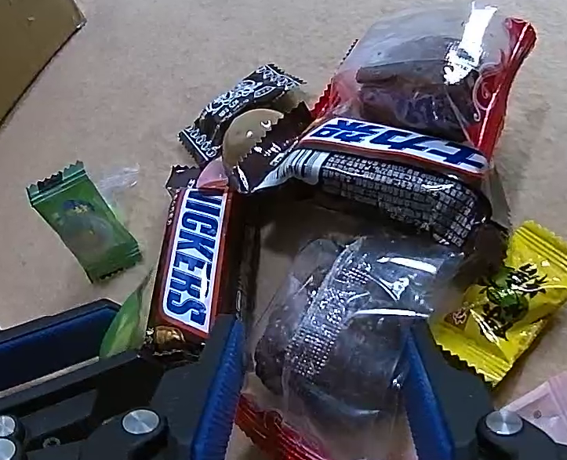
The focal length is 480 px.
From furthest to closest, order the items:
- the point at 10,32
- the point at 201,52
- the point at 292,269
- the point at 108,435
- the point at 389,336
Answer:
the point at 10,32 → the point at 201,52 → the point at 292,269 → the point at 389,336 → the point at 108,435

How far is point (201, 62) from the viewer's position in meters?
0.219

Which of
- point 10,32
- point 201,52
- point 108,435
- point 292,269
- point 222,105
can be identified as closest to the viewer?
point 108,435

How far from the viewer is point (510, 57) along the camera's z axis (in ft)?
0.404

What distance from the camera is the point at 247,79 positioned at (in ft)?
0.638

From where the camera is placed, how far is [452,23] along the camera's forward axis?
134 mm

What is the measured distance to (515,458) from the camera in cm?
6.5

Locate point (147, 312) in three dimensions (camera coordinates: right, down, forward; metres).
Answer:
(-0.041, 0.025, 0.139)

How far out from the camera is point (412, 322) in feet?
0.351

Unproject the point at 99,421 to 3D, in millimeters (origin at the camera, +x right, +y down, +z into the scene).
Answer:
(-49, 51, 115)

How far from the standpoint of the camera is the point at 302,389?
0.108m

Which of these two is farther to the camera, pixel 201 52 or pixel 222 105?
pixel 201 52

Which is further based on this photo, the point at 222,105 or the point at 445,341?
the point at 222,105

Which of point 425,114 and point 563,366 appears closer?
point 563,366

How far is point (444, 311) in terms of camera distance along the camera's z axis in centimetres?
11.8

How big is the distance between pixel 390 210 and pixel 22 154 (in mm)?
212

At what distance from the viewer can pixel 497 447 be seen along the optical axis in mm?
69

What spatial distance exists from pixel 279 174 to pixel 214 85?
0.091m

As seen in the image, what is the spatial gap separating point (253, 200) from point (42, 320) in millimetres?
79

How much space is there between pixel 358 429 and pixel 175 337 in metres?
0.057

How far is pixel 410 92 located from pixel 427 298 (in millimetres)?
61

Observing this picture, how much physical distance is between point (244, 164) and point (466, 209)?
2.70 inches

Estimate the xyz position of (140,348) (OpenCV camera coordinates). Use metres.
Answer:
(-0.040, 0.033, 0.130)
